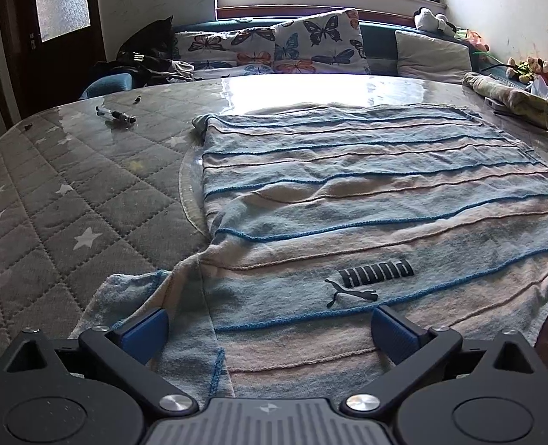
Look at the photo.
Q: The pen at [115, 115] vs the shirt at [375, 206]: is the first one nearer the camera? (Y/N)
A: N
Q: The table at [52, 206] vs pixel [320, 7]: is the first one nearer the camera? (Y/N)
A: Y
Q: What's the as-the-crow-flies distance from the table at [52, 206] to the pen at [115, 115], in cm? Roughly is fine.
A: about 21 cm
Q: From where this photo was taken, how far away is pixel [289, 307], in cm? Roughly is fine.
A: about 16 cm
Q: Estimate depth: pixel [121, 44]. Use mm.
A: about 1736 mm
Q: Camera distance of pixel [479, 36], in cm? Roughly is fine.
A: about 185 cm
